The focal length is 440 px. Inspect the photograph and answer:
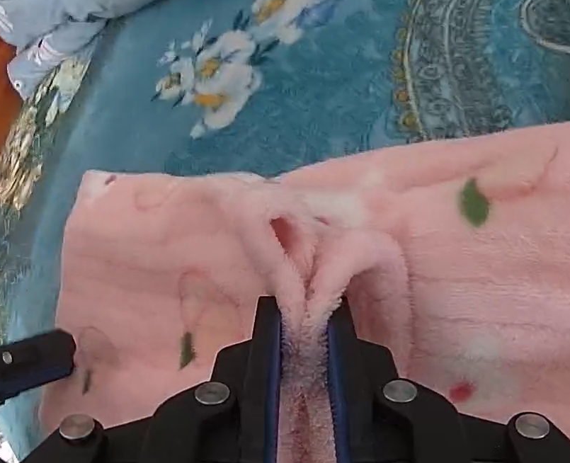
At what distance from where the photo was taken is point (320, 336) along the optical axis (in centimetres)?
11.3

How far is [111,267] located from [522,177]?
0.177 meters

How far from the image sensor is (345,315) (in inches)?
4.42

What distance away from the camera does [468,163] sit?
138 mm

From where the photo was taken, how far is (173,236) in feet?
0.555

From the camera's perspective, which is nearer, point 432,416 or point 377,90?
point 432,416

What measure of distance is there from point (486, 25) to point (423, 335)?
0.160 m

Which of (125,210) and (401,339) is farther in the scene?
(125,210)

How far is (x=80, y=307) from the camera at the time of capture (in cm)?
21.2

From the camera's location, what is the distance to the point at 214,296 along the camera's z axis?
15.2 centimetres

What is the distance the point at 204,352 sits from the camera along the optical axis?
156 mm

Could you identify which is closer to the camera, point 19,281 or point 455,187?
point 455,187

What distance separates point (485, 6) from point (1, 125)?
3.613ft

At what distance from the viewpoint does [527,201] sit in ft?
0.368

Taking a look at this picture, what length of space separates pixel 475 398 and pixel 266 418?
7.1 cm

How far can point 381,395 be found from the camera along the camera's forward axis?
82mm

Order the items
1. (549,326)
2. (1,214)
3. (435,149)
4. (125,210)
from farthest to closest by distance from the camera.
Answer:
(1,214) → (125,210) → (435,149) → (549,326)

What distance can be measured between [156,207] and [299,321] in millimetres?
95

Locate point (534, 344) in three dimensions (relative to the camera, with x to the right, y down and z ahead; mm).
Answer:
(69, 33, 104)

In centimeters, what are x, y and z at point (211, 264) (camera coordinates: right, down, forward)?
(-2.6, 1.2, 15.2)

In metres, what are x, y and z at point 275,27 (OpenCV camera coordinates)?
(-0.008, -0.155, 0.306)

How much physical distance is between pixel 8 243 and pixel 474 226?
2.466 ft

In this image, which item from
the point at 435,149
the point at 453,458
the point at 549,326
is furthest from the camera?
the point at 435,149
